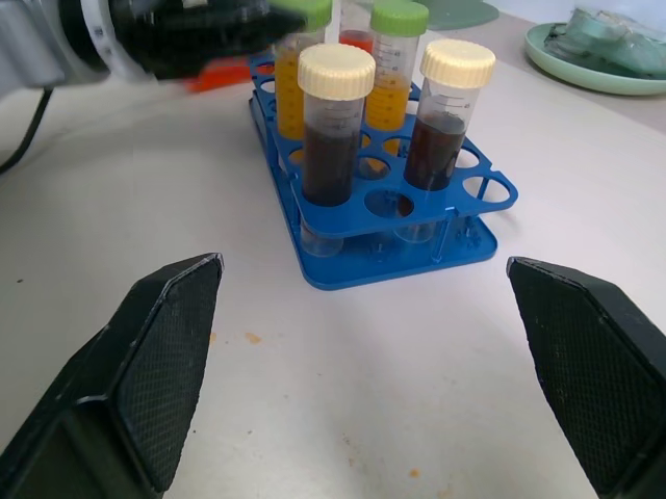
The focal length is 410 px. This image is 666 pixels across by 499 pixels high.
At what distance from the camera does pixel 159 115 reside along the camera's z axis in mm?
370

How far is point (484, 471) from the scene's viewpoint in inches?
6.66

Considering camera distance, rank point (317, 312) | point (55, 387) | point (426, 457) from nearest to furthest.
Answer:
point (55, 387) < point (426, 457) < point (317, 312)

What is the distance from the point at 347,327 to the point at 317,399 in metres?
0.043

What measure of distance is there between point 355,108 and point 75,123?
0.290 metres

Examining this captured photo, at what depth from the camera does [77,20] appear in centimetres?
22.1

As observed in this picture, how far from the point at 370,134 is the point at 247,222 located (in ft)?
0.333

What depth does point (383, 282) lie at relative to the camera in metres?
0.245

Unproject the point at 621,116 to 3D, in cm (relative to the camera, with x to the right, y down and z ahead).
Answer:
(30.7, -13.9, 42.1)

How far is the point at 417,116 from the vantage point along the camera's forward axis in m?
0.215

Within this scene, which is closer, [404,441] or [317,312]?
[404,441]

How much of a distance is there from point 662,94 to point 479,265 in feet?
1.339

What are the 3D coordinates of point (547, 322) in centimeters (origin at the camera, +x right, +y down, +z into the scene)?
(4.5, 1.5, 8.4)

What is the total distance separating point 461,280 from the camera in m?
0.249

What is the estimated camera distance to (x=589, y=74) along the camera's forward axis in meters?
0.446

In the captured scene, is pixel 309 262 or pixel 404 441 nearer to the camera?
pixel 404 441

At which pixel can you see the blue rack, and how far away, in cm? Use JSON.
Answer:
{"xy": [385, 222], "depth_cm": 21.2}

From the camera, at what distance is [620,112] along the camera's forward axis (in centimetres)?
42.9
